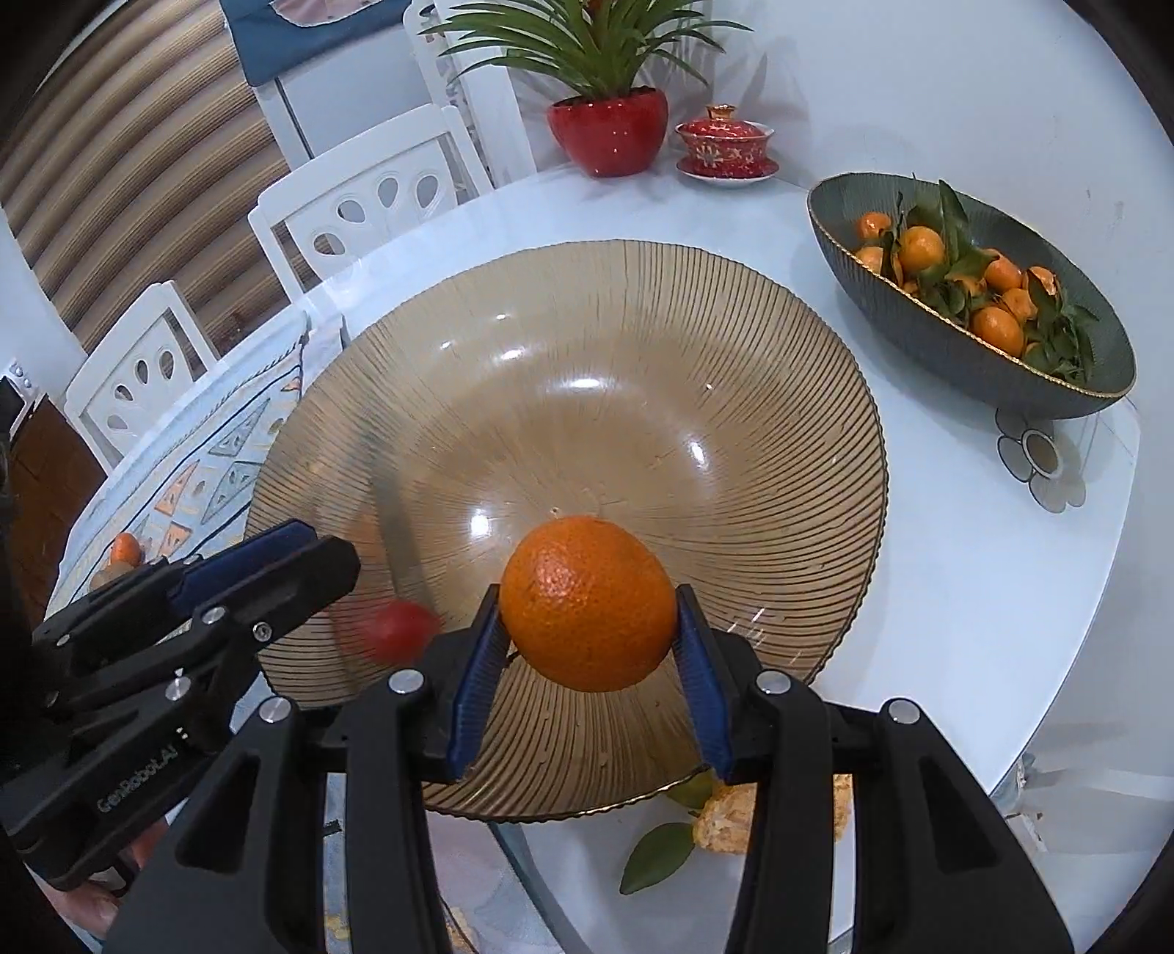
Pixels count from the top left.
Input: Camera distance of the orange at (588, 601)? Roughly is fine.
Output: ~4 inches
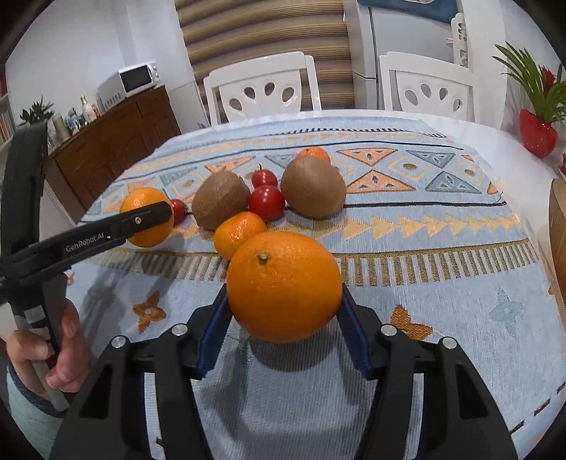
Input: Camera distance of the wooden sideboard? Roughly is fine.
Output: ~39 inches
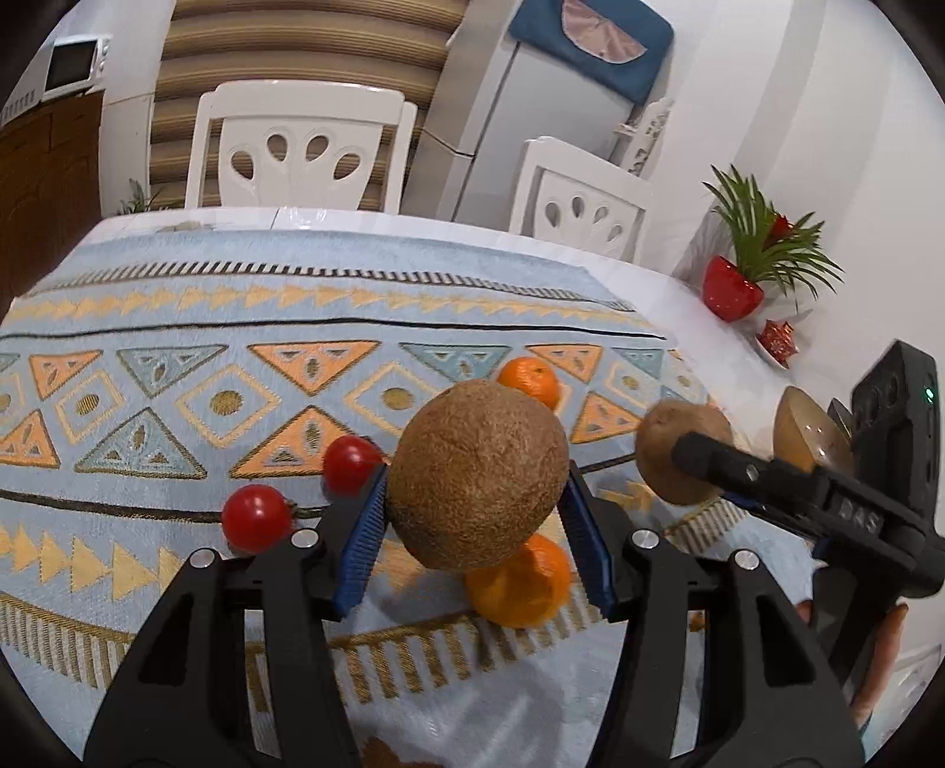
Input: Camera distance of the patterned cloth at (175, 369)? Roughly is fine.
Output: ~6 inches
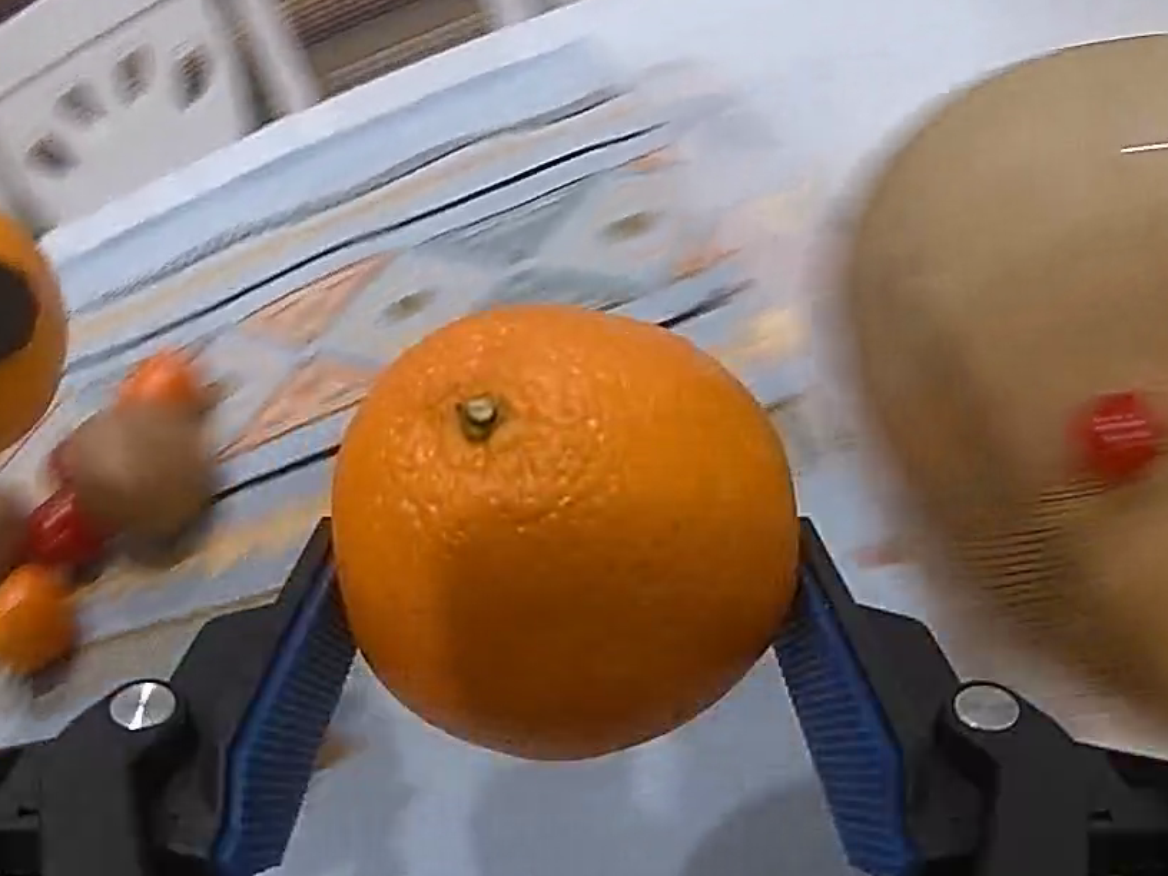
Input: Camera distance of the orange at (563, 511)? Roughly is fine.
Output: ~3 inches
